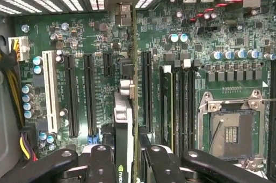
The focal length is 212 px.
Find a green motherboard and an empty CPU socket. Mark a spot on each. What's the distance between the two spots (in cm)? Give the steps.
Green motherboard: pixel (96, 34), depth: about 22.6 cm
Empty CPU socket: pixel (231, 134), depth: about 23.9 cm
Gap in the image plane: about 18.9 cm
Depth gap = 23.9 - 22.6 = 1.3 cm
Distance = sqrt(gap in the image plane^2 + depth gap^2) = sqrt(18.9^2 + 1.3^2) = 18.9 cm
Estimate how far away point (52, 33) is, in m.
0.225
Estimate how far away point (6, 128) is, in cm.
20.6
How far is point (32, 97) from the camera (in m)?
0.229
